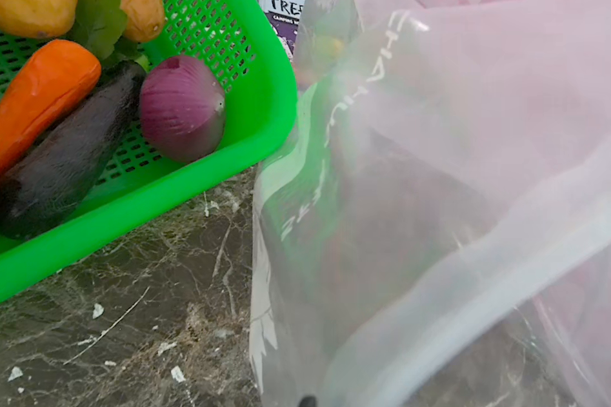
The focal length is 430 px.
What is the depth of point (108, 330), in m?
0.290
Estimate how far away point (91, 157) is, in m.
0.282
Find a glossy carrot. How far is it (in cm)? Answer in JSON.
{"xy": [59, 75], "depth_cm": 28.7}
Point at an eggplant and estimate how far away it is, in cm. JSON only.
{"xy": [37, 194], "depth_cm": 25.6}
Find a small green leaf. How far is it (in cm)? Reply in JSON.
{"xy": [97, 30], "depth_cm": 31.4}
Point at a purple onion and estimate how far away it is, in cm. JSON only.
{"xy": [183, 95], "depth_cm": 30.7}
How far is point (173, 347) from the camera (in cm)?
30.8
